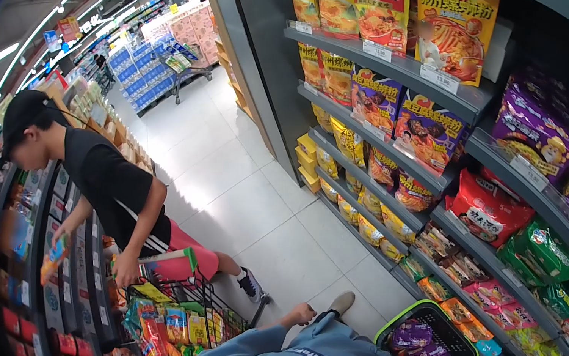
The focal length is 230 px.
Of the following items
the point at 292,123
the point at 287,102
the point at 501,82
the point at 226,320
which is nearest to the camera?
the point at 501,82

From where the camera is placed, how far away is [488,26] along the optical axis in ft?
0.834

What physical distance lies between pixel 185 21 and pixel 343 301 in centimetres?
473.4

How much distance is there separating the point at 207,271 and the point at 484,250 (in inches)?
46.08

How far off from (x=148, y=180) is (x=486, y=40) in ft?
3.163

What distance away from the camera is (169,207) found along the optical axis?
2.224m

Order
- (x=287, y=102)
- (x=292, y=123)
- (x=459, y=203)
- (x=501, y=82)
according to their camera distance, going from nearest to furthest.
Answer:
(x=501, y=82)
(x=459, y=203)
(x=287, y=102)
(x=292, y=123)

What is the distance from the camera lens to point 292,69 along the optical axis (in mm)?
1182

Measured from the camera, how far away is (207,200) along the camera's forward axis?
2195mm

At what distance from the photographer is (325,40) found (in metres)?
0.667

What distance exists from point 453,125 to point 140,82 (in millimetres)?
4817

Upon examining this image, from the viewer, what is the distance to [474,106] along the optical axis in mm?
340

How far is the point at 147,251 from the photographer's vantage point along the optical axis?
0.774m

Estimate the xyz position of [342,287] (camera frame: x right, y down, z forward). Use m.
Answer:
(0.370, 0.747, 1.418)

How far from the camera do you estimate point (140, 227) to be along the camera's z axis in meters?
0.640

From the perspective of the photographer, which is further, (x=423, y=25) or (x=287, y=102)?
(x=287, y=102)

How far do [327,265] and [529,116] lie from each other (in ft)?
4.985

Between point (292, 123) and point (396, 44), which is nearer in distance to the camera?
point (396, 44)

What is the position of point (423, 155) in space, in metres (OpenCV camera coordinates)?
(0.419, -0.065, 0.613)

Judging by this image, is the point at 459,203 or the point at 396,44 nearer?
the point at 396,44

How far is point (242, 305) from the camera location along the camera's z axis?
1.518m

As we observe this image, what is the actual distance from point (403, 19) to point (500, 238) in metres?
0.702

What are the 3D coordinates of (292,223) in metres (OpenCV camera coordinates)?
(0.058, 0.352, 1.793)
